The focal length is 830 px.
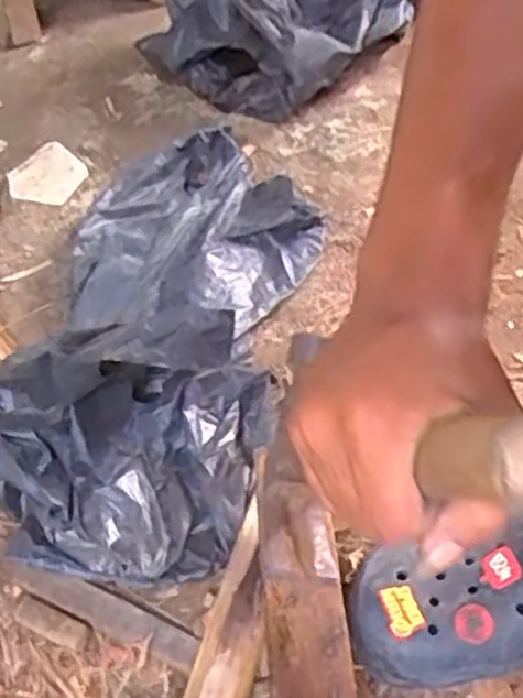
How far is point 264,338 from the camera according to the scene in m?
0.669

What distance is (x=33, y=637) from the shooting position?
0.500 m

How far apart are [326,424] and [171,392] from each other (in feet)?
0.944

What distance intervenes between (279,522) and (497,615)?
0.444 feet

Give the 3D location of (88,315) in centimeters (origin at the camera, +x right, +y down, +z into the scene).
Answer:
(-13.4, -2.5, 64.2)

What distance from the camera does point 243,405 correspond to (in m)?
0.590

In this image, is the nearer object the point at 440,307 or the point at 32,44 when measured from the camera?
the point at 440,307

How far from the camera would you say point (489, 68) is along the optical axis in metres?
0.363

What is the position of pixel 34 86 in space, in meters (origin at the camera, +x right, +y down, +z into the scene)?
(-0.251, -0.288, 0.935)

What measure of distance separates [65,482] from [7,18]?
2.194 ft

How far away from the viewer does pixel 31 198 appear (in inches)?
31.15

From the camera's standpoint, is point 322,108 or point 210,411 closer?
point 210,411

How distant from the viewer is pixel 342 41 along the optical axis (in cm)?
83.2

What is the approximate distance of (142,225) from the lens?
2.340 ft

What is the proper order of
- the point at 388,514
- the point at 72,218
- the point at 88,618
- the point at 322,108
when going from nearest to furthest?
the point at 388,514 → the point at 88,618 → the point at 72,218 → the point at 322,108

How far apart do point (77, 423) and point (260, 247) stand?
0.236 metres

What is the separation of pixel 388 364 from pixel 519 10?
0.168 metres

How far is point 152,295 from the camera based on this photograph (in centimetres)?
66.5

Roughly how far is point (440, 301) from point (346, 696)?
0.654ft

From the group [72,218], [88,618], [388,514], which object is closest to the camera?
[388,514]

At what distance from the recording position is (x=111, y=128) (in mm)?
889

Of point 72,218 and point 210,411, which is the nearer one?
point 210,411

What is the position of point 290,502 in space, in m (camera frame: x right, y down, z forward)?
(0.015, 0.081, 0.436)
